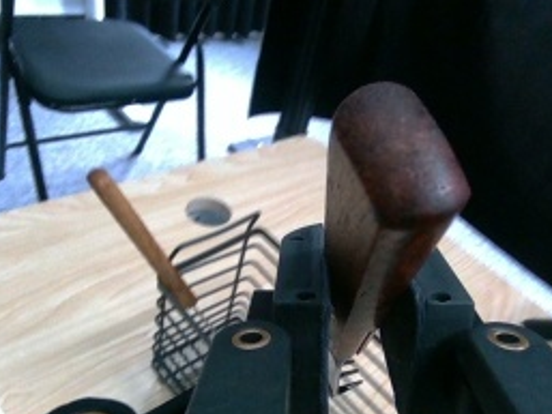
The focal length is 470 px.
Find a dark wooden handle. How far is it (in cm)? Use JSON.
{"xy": [106, 187], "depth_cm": 22.5}
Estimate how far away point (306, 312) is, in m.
0.077
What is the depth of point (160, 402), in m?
0.344
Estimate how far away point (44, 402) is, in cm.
32.1
